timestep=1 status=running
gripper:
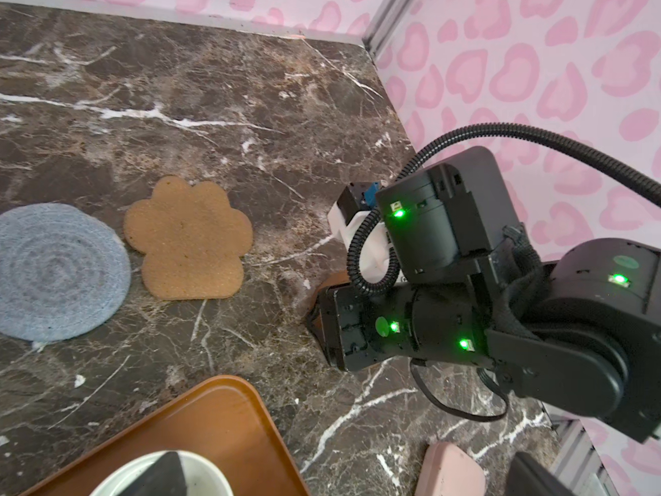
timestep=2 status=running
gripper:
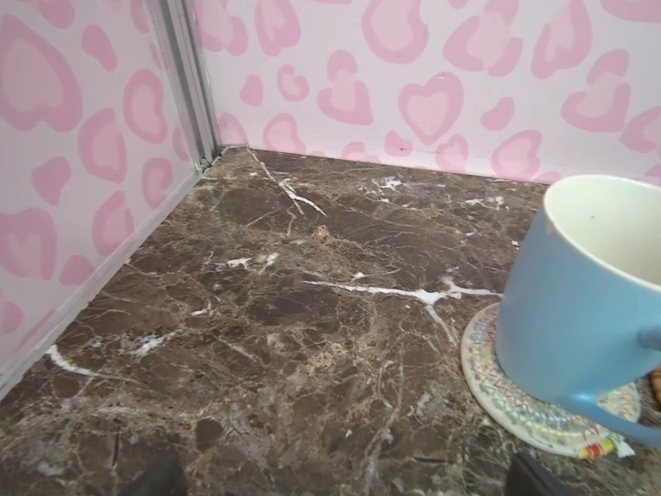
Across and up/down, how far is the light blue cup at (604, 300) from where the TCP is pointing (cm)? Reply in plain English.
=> To line the gripper up with the light blue cup at (604, 300), it should move 10.8cm right and 1.9cm up.
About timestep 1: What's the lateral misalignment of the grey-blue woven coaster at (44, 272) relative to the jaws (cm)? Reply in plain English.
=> To be in line with the grey-blue woven coaster at (44, 272), the fingertips should slide 23.2cm left.
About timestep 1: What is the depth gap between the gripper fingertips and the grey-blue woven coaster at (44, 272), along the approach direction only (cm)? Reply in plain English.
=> Ignoring sideways offset, the grey-blue woven coaster at (44, 272) is ahead of the fingertips along the approach axis by 18.2cm.
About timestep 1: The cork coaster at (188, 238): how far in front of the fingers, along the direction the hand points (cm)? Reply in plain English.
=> Counting only the direction the gripper points, the cork coaster at (188, 238) is ahead of the jaw tips by 25.3cm.
